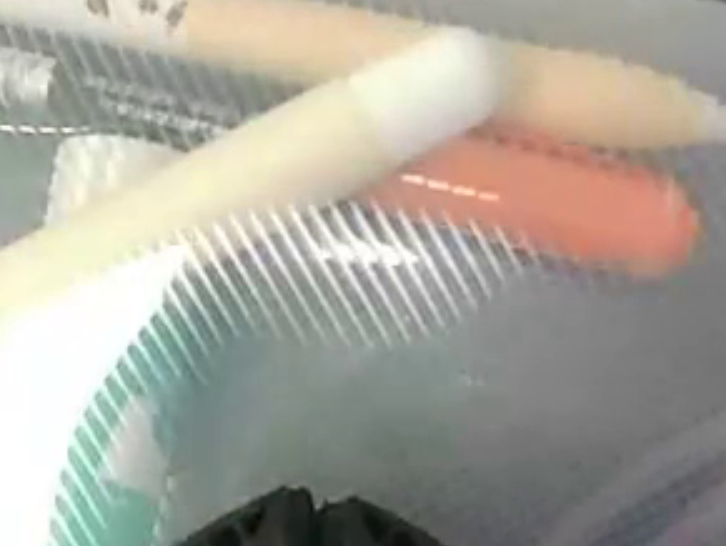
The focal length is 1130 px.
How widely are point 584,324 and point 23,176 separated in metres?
0.086

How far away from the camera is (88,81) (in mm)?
176

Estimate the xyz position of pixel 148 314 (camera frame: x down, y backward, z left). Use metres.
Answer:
(0.006, -0.166, 0.031)

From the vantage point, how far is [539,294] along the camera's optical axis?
0.535 feet

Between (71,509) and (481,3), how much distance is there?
0.317ft

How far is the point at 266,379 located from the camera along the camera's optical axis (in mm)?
163

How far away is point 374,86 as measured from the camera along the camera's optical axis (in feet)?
0.556

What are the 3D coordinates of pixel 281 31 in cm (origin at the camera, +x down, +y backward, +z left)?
(-3.7, -17.5, 1.2)

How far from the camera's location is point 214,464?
161mm

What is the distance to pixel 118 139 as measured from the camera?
0.567 ft

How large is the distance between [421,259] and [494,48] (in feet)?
0.111

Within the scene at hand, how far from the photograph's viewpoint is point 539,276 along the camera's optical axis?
0.164 metres

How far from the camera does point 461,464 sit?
6.24 inches

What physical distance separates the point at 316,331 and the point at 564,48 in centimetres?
5.6

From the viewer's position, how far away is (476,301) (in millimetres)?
163

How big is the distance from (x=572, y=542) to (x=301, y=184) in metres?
0.064

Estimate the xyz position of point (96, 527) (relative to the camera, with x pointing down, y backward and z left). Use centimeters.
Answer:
(3.6, -15.9, 3.8)

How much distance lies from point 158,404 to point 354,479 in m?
0.030
